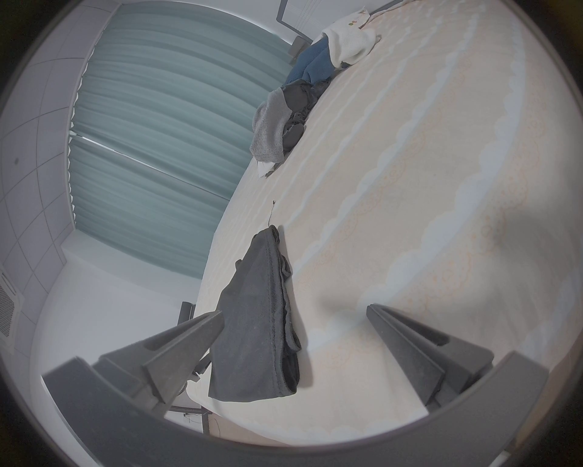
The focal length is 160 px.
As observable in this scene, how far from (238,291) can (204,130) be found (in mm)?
1639

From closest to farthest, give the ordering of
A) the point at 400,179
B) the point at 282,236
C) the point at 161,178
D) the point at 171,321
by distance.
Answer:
the point at 400,179 < the point at 282,236 < the point at 161,178 < the point at 171,321

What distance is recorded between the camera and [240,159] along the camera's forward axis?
4.802 feet

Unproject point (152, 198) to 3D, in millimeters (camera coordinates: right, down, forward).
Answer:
(-1646, -422, 1471)

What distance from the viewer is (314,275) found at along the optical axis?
0.14m

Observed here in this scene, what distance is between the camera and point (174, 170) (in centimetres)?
136.9

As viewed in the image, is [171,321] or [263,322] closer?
[263,322]

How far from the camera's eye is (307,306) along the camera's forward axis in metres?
0.13

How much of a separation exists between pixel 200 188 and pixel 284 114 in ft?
5.26

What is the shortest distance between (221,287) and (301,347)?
1.302 ft

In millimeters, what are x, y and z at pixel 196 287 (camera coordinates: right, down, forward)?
(-1593, 898, 2310)

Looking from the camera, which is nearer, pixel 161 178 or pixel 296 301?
pixel 296 301

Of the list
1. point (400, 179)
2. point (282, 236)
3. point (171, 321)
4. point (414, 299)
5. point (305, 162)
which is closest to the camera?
point (414, 299)

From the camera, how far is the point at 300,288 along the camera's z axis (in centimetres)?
15.0

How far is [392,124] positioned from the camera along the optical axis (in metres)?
0.11

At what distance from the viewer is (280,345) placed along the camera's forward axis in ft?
0.38

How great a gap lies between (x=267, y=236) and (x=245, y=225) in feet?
0.78

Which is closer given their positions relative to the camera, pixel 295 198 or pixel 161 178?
pixel 295 198

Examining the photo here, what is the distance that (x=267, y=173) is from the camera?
0.44 metres

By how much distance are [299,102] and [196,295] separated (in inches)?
109.61

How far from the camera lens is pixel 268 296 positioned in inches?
6.38

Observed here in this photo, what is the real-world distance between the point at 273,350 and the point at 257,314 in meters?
0.05

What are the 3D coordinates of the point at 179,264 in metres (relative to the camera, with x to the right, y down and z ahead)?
(-1.764, 0.489, 2.144)
